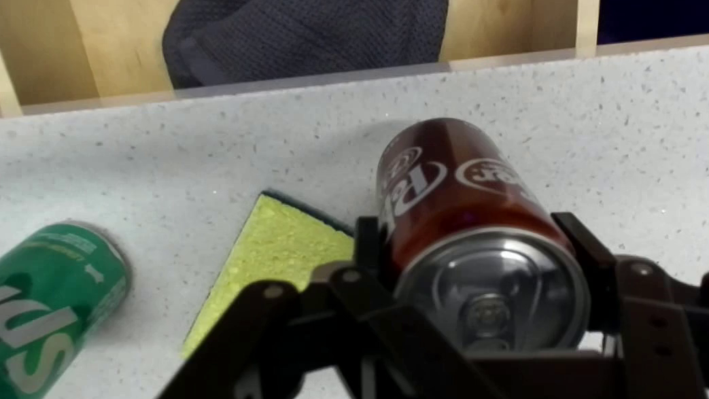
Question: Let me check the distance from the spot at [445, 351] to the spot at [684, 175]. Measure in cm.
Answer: 23.6 centimetres

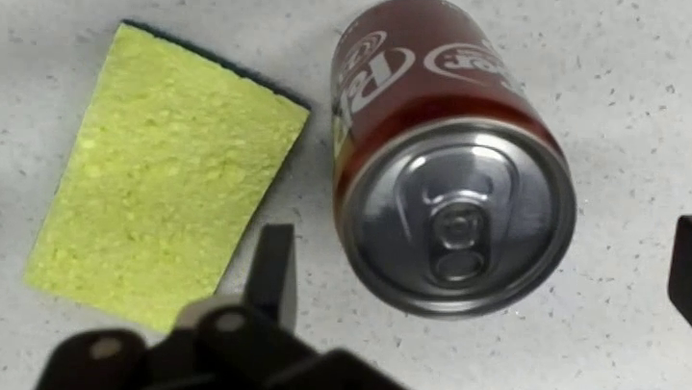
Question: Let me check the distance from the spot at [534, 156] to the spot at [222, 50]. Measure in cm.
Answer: 13.4 centimetres

